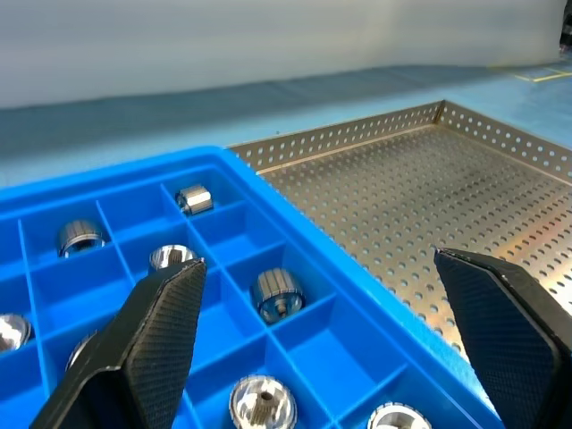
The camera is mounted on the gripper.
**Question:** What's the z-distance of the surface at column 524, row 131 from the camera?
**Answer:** Around 0.494 m.

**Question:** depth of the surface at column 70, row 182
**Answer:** Around 0.264 m.

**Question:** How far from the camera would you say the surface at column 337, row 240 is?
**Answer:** Around 0.323 m.

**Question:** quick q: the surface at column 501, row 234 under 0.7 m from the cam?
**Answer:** Yes.

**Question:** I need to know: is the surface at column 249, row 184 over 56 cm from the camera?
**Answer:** No.

